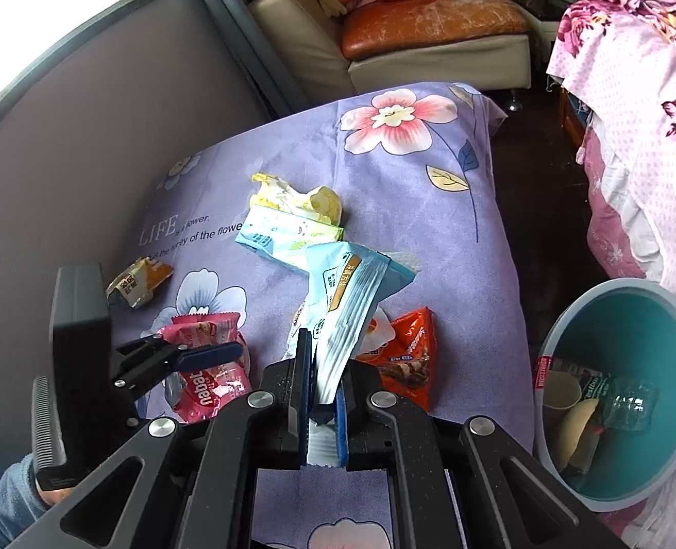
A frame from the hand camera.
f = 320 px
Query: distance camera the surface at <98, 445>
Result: 4.2 inches
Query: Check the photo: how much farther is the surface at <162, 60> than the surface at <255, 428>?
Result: 21.7 inches
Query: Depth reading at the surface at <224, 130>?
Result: 35.3 inches
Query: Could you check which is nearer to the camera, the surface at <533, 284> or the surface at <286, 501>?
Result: the surface at <286, 501>
